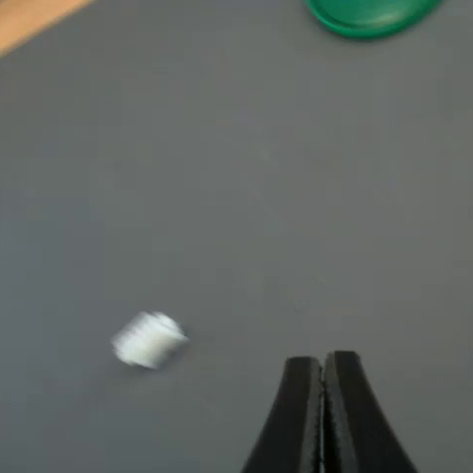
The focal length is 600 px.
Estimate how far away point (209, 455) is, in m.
0.286
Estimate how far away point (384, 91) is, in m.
0.306
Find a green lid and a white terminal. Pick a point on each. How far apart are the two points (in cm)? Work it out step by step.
Green lid: at (355, 19), depth ~ 31.9 cm
White terminal: at (153, 335), depth ~ 30.1 cm
Offset across the image ~ 19.4 cm
Depth offset = 31.9 - 30.1 = 1.8 cm
Distance = sqrt(offset across the image**2 + depth offset**2) = sqrt(19.4**2 + 1.8**2) = 19.5 cm
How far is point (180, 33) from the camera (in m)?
0.371
